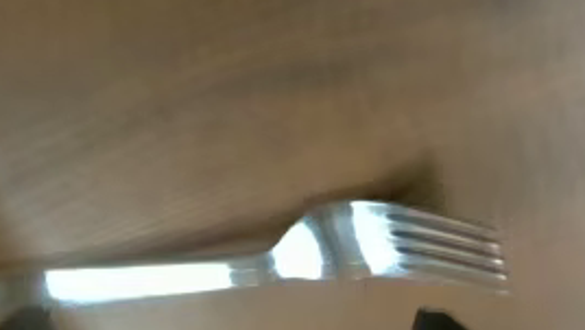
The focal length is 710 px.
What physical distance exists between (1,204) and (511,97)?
173mm

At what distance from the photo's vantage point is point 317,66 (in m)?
0.204

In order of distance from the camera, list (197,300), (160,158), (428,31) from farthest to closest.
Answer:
(197,300), (160,158), (428,31)

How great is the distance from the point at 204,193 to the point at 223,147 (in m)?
0.020

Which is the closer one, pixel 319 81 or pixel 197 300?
pixel 319 81

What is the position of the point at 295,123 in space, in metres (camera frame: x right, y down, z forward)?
(0.001, -0.013, 0.216)

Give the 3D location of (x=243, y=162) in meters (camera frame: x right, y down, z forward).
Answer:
(-0.016, -0.001, 0.225)

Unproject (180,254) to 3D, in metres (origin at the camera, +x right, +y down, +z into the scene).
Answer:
(-0.040, 0.031, 0.249)

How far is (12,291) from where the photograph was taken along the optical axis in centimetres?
26.9

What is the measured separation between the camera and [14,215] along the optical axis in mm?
248

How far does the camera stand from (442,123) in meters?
0.211

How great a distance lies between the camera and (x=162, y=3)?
0.198 metres

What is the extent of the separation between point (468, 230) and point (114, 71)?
0.120 meters

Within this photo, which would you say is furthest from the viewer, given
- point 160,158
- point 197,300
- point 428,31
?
point 197,300

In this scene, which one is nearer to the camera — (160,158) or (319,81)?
(319,81)

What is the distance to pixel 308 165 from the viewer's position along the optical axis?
22.3cm

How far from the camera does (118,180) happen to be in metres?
0.234

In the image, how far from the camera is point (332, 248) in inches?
9.19

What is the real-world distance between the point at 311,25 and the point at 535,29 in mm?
60

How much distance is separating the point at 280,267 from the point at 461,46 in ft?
0.317

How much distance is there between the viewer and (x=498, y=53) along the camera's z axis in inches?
7.75

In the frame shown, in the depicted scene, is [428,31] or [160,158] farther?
[160,158]

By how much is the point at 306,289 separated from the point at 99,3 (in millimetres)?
120
